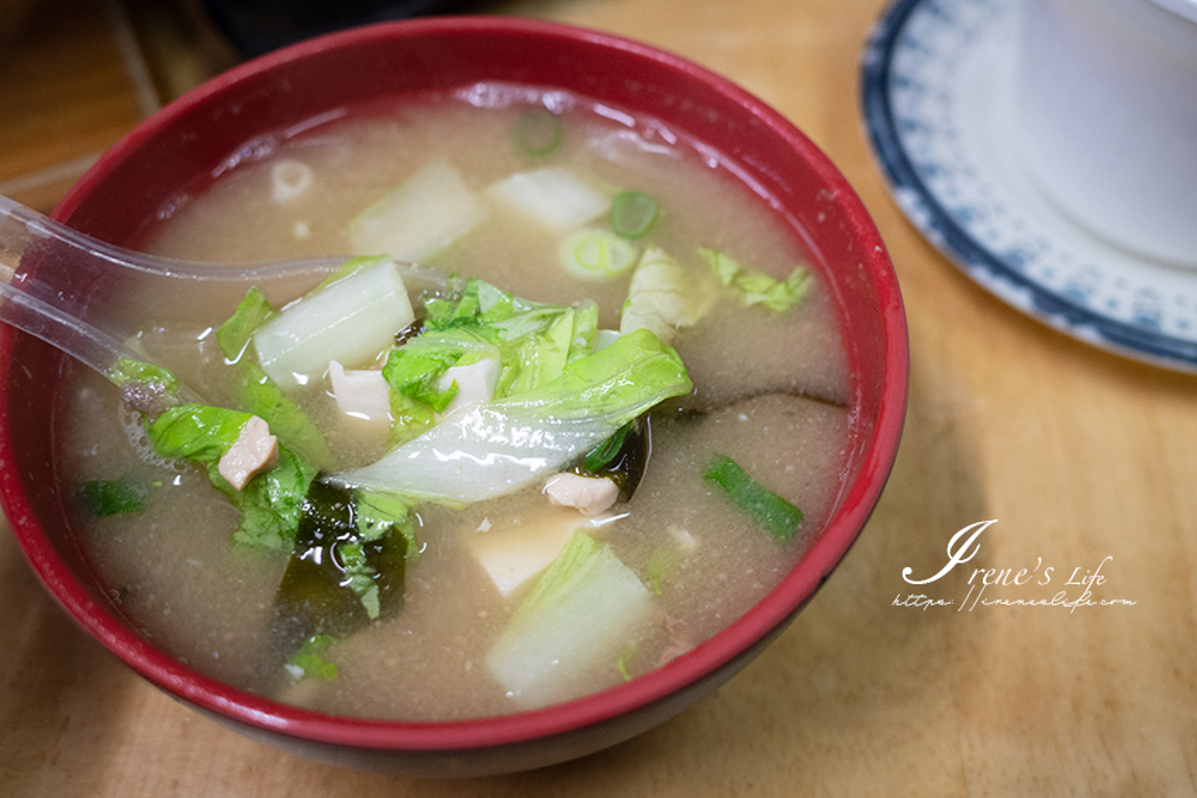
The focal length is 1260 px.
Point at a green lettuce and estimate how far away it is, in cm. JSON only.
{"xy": [531, 427], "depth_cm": 19.1}
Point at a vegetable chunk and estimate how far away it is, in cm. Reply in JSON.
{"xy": [571, 624], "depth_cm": 18.1}
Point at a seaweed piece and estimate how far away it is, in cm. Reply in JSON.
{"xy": [337, 572], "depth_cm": 18.5}
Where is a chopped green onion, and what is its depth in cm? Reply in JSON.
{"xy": [755, 498], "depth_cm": 19.1}
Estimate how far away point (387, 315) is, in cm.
20.4
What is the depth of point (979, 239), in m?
0.24
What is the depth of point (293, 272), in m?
0.21
